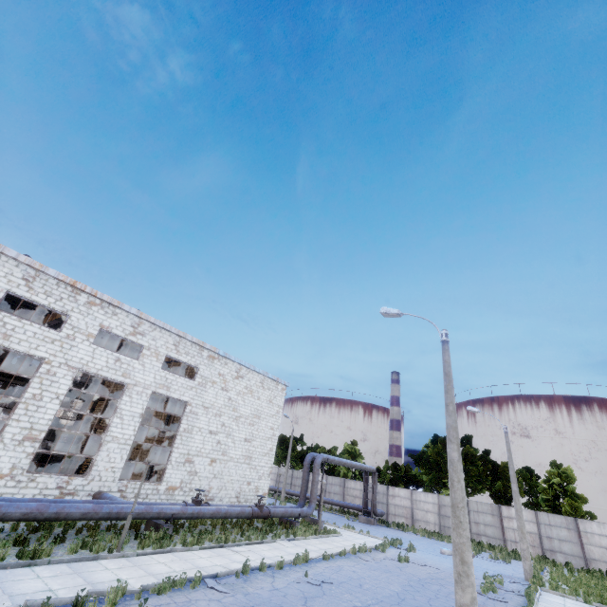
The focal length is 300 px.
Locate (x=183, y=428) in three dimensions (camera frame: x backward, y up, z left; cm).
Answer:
(-2120, -871, 838)

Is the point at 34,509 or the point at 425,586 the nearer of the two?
the point at 34,509

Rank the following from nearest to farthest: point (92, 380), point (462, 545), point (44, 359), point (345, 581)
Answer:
point (462, 545), point (345, 581), point (44, 359), point (92, 380)

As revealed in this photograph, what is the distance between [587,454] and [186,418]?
94.7 metres

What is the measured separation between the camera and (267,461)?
27.0m

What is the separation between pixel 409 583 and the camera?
1416cm

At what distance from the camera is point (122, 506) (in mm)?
13703

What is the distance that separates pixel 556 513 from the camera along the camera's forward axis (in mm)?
30562

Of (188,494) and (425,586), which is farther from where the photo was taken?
(188,494)

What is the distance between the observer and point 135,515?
13938 millimetres

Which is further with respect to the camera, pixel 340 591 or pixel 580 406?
pixel 580 406

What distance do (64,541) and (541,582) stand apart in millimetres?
24686

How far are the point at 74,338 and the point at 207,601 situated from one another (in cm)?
1446

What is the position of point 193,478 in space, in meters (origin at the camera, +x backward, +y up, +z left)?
(-21.12, -12.18, 7.69)

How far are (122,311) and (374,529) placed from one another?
2914 centimetres

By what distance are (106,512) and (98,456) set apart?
15.9ft

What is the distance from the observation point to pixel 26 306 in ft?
74.1

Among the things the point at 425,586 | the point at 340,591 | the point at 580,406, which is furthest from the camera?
the point at 580,406

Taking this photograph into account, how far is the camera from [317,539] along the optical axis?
802 inches

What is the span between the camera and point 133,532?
1489 centimetres

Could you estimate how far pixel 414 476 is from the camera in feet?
130

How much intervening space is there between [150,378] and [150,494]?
6.97 m

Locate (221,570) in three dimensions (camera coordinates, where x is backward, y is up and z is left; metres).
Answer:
(-11.87, -10.44, 3.21)
